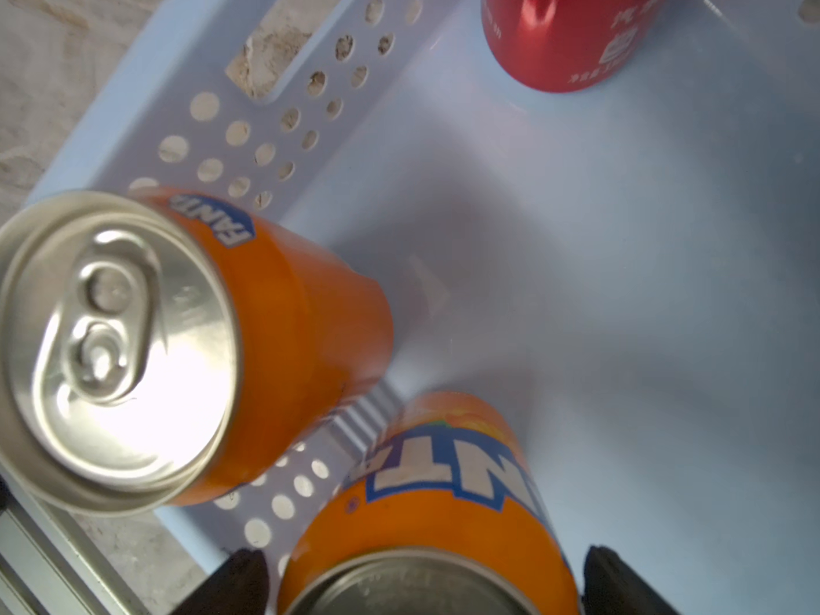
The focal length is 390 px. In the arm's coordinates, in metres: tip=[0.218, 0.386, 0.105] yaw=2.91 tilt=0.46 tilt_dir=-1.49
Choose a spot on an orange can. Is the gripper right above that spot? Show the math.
Orange can: at (437, 511)
Going straight down, the gripper lands at: (455, 459)
Error right in the image ≈ 0.005 m (measured in the arm's xy plane; from this camera angle, the point appears left of the landing spot)
Error up in the image ≈ 0.023 m (measured in the arm's xy plane; from this camera angle, the point appears below the landing spot)
Image right, in the arm's axes = (cos(yaw), sin(yaw)) = (cos(2.91), sin(2.91)) = (-0.973, 0.230)
Image up, in the arm's axes = (-sin(yaw), cos(yaw)) = (-0.230, -0.973)
Move = error right × image right + error up × image up = 0.005 × (-0.973, 0.230) + 0.023 × (-0.230, -0.973) = (-0.010, -0.021) m
New position = tip + move = (0.218, 0.386) + (-0.010, -0.021) = (0.208, 0.365) m
Length of the move = √((-0.010)² + (-0.021)²) = 0.023 m
Lined up (within 0.02 m)? 0.023 ≥ 0.02, so no
